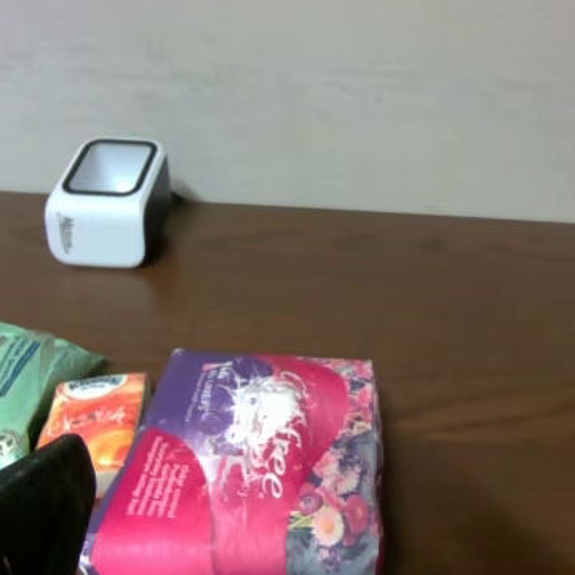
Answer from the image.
Q: The pink flowered package seen at <241, 495> on the left side of the tool? (yes/no)
A: yes
Q: Would the pink flowered package seen at <241, 495> remain out ahead of the end effector after it moves 6 in forward? (yes/no)
A: no
Q: Would you say the orange box seen at <96, 401> is less than 5 in from the gripper's fingertips? (yes/no)
A: no
Q: In the tool frame, what's the up-or-down component of the offset to the pink flowered package seen at <241, 495> from the tool axis? Use a full sentence.
A: Measured in the wrist cam image, the pink flowered package seen at <241, 495>'s vertical distance from the end effector's aim line is 3.8 in down.
